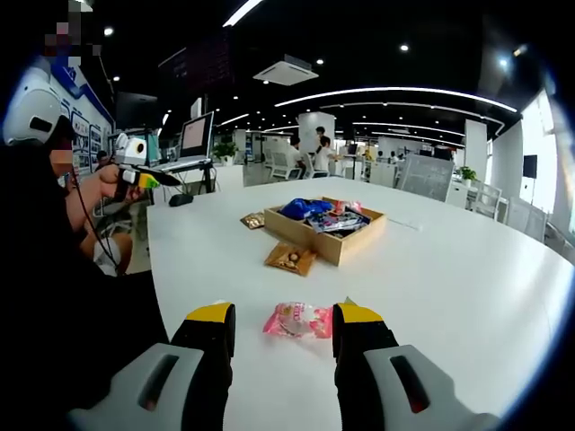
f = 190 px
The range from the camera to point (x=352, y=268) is 0.28 meters.
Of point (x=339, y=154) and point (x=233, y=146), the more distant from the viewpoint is point (x=339, y=154).
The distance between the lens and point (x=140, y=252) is 1.55 meters.
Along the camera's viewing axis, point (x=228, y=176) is 2.14 meters out.
